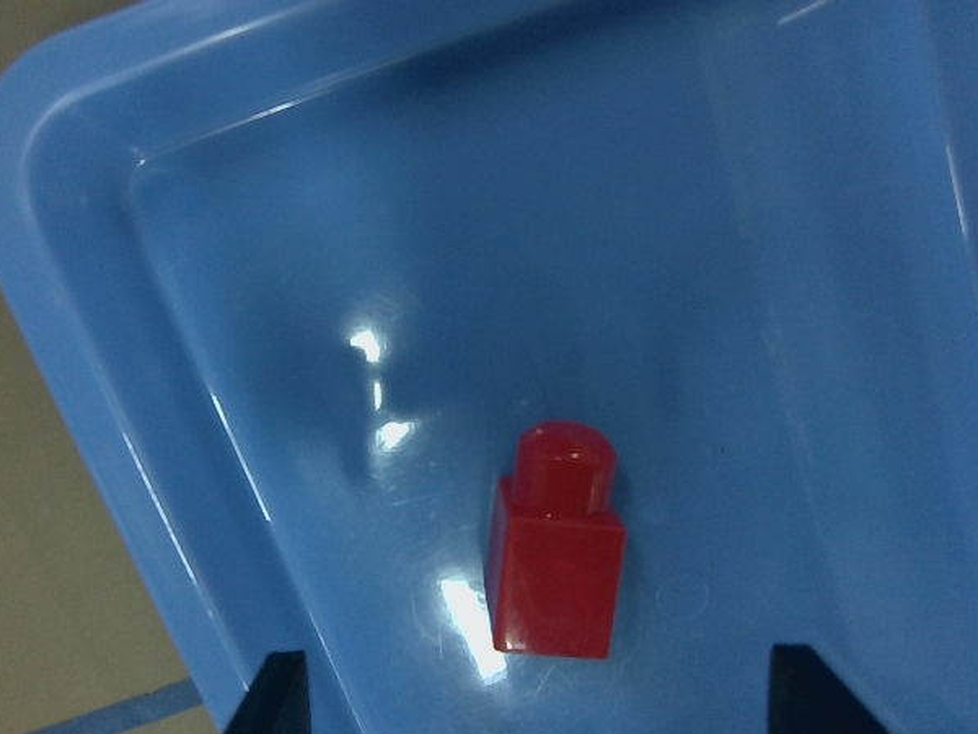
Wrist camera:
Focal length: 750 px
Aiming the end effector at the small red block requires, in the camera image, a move up.
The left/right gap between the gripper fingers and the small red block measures 8 mm right.
